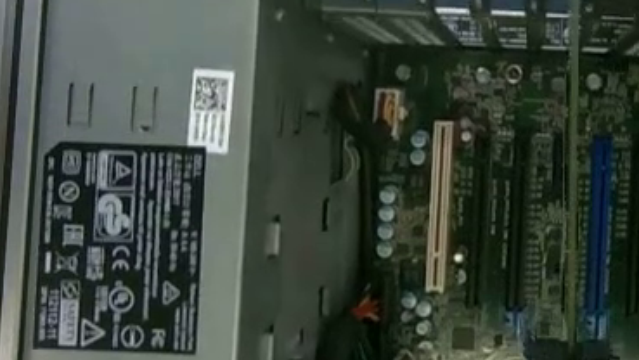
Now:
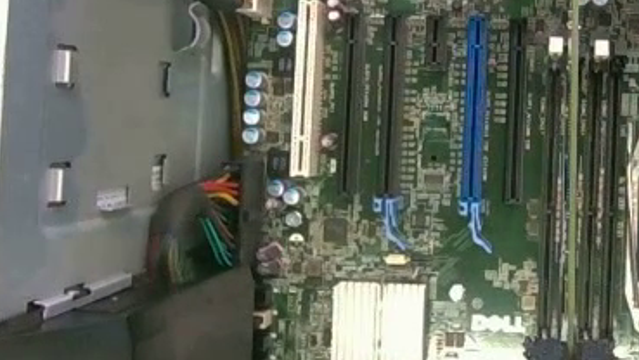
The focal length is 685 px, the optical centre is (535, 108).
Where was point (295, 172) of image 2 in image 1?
[430, 287]
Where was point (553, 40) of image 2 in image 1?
out of view
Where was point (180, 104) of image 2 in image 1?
[334, 233]
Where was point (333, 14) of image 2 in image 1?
[465, 135]
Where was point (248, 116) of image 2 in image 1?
[382, 231]
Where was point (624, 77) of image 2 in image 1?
out of view
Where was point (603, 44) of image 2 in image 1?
out of view
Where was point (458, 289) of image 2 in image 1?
out of view
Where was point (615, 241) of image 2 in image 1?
out of view
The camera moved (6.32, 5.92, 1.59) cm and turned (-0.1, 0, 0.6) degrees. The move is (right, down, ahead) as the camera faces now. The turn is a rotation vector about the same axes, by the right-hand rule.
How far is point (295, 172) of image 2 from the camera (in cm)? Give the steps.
In image 1: (430, 287)
Lens distortion: small
Corrected for the turn = (430, 287) rotated by (0.1, 0, -0.6) degrees = (432, 287)
Shift in x = 432 − 295 = 137 px
Pixels from centre = 432 − 535 = -103 px
Depth = (focal length × move right − pixels from centre × move ahead) / shift = (685 × 6.32 − (-103) × 1.59) / 137 = (4329.2 − (-163.77)) / 137 = 4492.97 / 137 = 32.8 cm
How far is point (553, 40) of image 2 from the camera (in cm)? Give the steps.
In image 1: out of view, so can't triangulate
Depth by eye ≈ 32.4 cm
